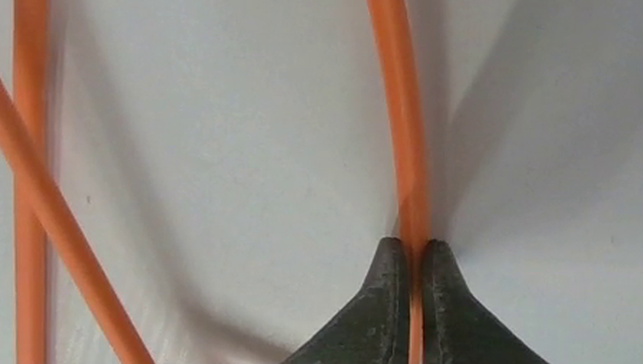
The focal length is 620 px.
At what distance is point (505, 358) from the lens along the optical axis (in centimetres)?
7.9

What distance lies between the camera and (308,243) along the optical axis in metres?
0.160

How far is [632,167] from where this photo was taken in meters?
0.131

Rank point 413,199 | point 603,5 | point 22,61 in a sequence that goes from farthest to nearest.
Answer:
point 22,61 > point 413,199 > point 603,5

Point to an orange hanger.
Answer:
[393, 52]

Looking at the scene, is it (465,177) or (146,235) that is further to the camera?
(146,235)

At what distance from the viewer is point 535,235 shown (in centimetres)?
14.2

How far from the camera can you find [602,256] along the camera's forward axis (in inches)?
5.46

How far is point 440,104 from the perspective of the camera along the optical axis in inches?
5.53

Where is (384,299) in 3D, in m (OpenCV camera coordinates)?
(0.011, 0.020, 0.106)

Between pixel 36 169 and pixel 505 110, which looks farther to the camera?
pixel 36 169

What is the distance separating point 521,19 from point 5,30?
0.127 metres

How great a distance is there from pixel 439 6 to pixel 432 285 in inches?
2.48

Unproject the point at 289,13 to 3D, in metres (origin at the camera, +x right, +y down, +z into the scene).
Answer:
(-0.007, -0.039, 0.145)

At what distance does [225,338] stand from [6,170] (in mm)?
73

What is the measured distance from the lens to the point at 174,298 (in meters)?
0.176

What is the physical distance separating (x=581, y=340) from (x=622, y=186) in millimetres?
41

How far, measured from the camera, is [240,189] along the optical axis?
0.530ft
